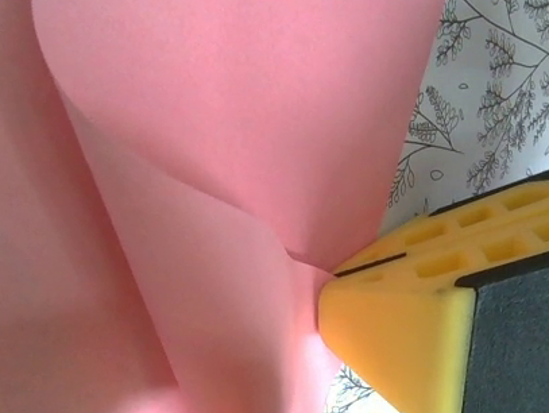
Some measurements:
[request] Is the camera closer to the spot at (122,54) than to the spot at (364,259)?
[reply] Yes
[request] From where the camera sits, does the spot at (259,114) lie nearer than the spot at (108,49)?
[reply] No
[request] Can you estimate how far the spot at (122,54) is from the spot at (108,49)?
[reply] About 0.1in
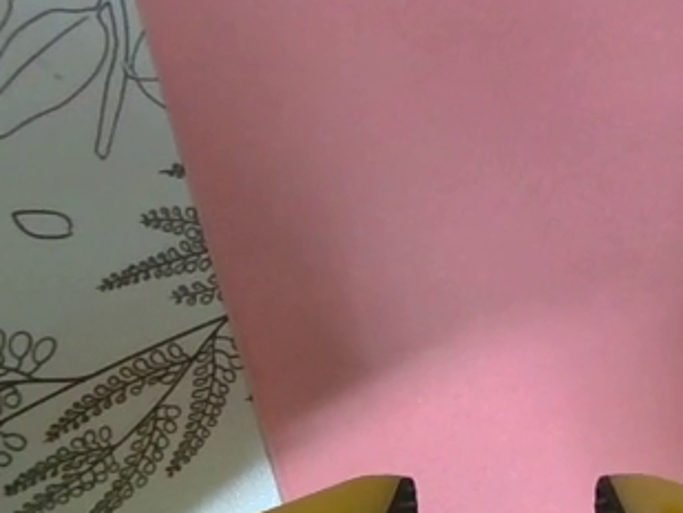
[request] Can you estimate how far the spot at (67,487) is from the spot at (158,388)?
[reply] About 0.5in
